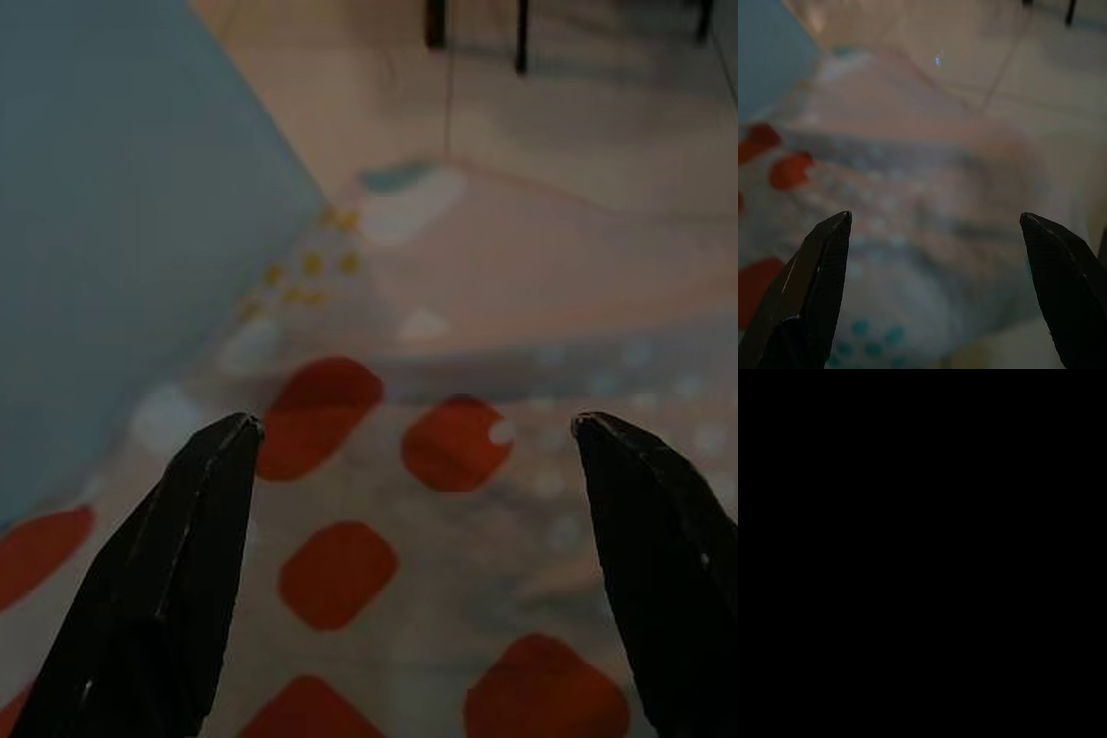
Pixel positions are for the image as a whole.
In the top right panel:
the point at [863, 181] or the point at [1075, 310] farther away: point at [863, 181]
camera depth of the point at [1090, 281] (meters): 0.076
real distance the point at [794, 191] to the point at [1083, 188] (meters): 0.767
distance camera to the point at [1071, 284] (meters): 0.082
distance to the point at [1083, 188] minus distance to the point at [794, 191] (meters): 0.521
